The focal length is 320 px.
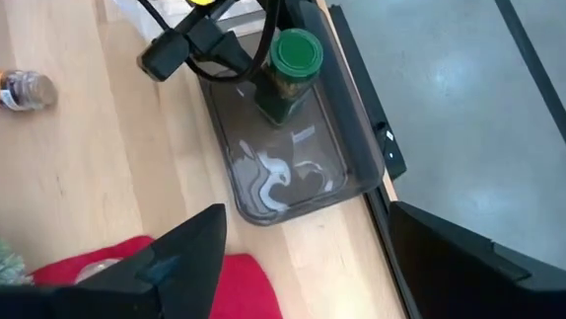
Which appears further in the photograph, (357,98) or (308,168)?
(308,168)

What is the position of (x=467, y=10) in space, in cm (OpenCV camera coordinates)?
(87.7, -70.6, 153.7)

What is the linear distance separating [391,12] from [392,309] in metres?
1.467

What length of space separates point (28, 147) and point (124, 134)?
104 millimetres

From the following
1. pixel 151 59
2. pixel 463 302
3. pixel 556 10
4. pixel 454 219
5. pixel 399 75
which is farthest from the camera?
pixel 556 10

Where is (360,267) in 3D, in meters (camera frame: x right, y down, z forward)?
(0.086, 0.120, 0.353)

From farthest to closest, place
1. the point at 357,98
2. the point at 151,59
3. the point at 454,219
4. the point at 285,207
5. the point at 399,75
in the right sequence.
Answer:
the point at 399,75, the point at 454,219, the point at 285,207, the point at 357,98, the point at 151,59

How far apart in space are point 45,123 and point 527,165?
168.6cm

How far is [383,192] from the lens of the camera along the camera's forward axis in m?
0.362

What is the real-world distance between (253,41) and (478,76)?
1.429 metres

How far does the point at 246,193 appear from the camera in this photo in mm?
358

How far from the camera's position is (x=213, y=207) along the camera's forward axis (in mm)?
101

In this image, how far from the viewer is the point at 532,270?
0.064m

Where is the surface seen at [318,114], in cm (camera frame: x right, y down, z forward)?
(4.3, -5.4, 38.6)

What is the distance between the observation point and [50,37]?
0.369 metres

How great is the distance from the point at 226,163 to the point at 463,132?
4.442 ft

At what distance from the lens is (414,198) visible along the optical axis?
4.274ft

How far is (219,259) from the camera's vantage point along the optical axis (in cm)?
9.3

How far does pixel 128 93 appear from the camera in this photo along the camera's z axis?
0.366 meters

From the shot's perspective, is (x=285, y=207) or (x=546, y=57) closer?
(x=285, y=207)

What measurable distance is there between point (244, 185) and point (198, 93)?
122mm

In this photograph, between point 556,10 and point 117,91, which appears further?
point 556,10

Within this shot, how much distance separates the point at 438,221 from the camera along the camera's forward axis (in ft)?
0.287
